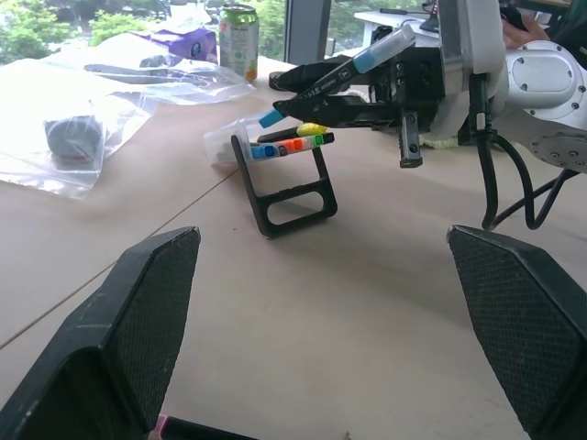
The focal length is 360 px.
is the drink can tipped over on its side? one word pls No
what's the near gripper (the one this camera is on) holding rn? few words Nothing, it's empty
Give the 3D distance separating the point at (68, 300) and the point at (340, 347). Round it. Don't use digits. eighteen centimetres
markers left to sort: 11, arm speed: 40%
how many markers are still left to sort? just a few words 11 markers
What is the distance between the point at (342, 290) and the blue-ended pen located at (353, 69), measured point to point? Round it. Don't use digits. fifteen centimetres
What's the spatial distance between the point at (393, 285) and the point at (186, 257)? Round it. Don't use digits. twenty-one centimetres
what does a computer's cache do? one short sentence It keeps recently or often used data close by so it can be accessed faster.
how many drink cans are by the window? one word One
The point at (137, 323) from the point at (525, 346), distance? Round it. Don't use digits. seven centimetres
